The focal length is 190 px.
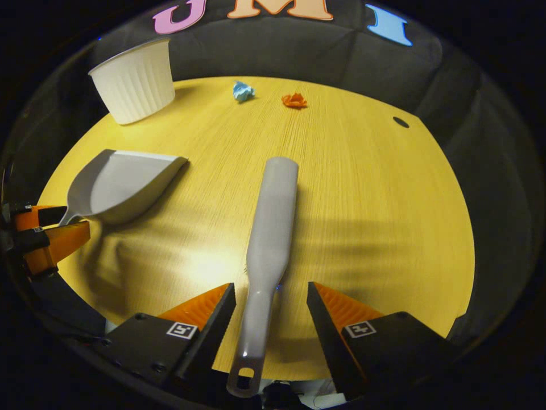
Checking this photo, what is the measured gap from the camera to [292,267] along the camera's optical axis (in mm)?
195

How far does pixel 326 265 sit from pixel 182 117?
43.0 cm

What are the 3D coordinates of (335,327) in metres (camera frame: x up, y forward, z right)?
(-0.080, 0.078, 0.036)

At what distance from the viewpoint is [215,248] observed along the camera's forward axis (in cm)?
20.0

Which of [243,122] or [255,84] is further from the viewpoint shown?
[255,84]

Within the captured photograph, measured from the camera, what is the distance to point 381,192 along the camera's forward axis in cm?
25.3

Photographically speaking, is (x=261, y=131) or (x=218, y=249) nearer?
(x=218, y=249)

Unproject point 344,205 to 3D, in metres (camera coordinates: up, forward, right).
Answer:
(-0.001, 0.235, 0.098)

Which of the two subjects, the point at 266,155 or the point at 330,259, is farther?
the point at 266,155

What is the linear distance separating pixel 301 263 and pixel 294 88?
52.9 centimetres

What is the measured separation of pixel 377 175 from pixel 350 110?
10.02 inches

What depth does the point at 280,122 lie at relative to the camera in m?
0.326

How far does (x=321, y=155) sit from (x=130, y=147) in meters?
0.393

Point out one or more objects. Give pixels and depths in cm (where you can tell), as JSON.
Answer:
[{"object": "dustpan", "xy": [125, 185]}, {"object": "bin", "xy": [133, 80]}, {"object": "grey broom", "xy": [271, 227]}, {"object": "blue scrap", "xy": [243, 90], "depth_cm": 36.0}]

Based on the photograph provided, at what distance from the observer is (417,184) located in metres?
0.275

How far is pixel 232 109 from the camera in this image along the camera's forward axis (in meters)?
0.349

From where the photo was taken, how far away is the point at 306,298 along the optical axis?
176 millimetres

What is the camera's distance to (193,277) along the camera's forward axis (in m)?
0.179
